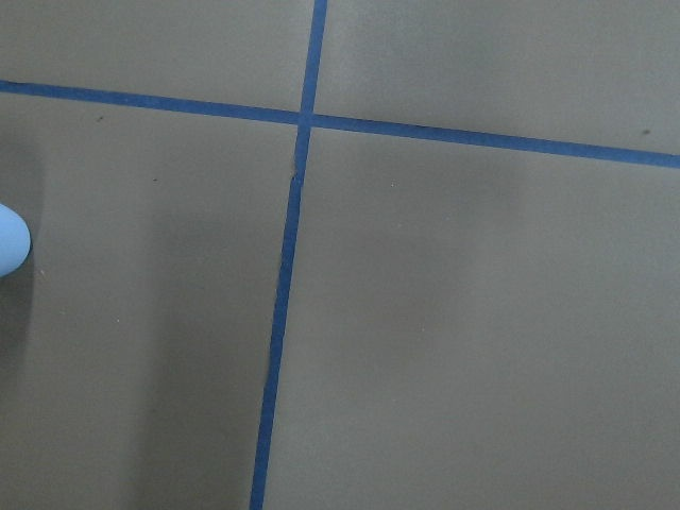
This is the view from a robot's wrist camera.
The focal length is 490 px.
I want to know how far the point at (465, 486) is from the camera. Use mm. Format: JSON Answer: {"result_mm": 368}
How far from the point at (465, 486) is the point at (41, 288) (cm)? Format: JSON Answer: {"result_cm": 35.7}
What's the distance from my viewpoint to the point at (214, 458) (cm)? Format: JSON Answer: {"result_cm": 37.2}
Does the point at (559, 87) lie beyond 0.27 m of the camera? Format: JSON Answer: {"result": true}
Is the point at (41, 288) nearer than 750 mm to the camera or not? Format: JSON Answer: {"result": true}
